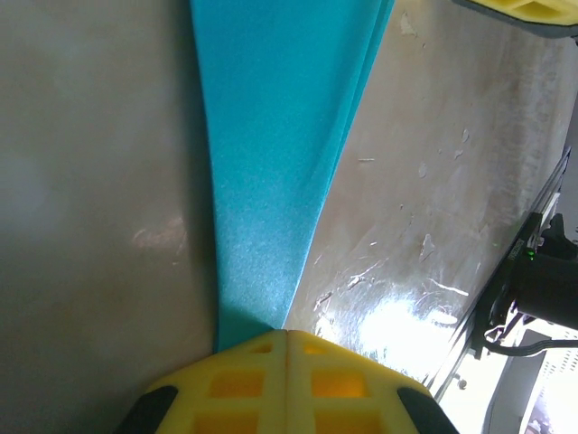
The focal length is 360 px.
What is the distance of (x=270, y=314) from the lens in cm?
8.8

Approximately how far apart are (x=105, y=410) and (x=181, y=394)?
0.046ft

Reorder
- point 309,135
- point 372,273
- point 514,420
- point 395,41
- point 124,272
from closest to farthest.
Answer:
1. point 124,272
2. point 309,135
3. point 395,41
4. point 372,273
5. point 514,420

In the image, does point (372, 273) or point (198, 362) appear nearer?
point (198, 362)

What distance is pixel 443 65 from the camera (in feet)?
0.43

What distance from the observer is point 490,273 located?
30.1 centimetres

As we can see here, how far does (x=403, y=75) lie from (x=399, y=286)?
0.09m

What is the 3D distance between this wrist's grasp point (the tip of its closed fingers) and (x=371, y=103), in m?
0.07

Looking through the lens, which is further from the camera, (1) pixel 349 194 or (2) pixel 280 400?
(1) pixel 349 194

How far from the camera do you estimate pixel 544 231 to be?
477mm

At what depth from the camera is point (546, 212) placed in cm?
49.9

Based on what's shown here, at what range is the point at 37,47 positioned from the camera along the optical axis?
0.143 feet

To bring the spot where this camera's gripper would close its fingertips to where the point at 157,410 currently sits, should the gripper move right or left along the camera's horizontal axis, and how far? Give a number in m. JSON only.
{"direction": "left", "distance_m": 0.021}

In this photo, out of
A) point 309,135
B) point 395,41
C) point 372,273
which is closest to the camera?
point 309,135

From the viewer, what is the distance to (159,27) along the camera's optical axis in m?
0.05

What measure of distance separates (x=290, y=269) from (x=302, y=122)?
0.117 feet

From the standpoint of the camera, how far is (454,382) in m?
0.29

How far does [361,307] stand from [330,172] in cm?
6.0

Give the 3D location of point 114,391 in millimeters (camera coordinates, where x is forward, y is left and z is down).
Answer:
(63, 30, 30)

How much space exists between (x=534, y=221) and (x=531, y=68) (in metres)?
0.23

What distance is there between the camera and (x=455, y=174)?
0.17m

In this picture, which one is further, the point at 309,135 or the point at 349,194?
the point at 349,194

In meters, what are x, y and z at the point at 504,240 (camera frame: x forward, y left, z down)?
(0.313, -0.197, 0.019)

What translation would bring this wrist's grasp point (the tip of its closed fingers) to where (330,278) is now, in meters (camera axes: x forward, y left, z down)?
(0.015, -0.014, -0.016)

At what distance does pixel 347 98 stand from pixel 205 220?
4.8cm

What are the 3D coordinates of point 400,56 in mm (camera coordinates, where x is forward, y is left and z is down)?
(108, -36, -50)

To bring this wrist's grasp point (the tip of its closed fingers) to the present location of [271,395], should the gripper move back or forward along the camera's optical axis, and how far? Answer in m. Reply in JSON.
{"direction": "back", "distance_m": 0.032}
